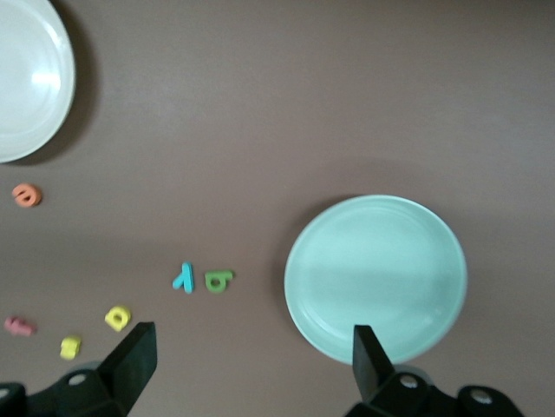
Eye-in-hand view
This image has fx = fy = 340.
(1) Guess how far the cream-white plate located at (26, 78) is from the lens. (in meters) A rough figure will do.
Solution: Around 0.36 m.
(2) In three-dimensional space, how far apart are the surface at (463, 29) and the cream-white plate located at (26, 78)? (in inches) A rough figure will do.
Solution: My estimate is 18 in.
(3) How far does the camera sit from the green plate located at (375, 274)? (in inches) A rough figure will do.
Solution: The depth is 15 in.
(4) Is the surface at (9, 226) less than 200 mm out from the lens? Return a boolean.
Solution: false
